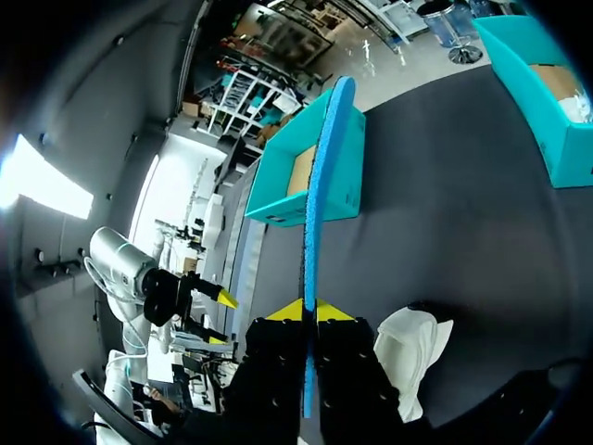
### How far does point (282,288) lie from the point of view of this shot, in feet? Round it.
2

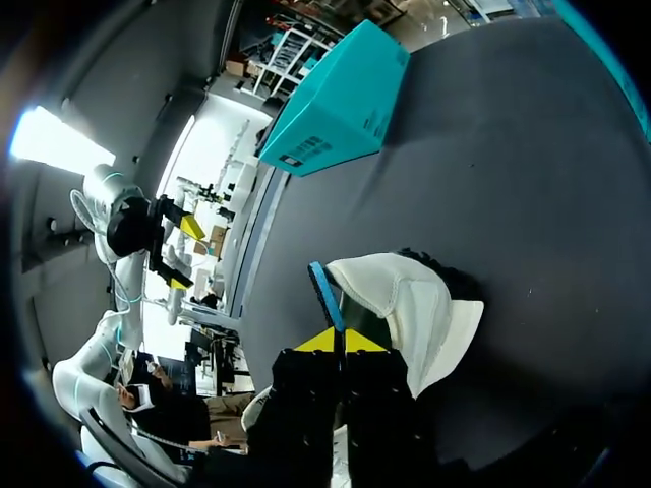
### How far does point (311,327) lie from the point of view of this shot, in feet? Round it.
1

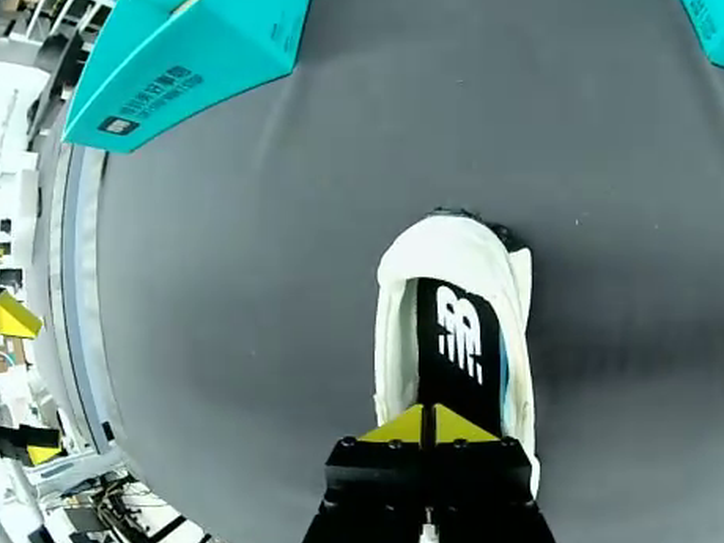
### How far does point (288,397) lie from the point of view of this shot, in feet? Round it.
1

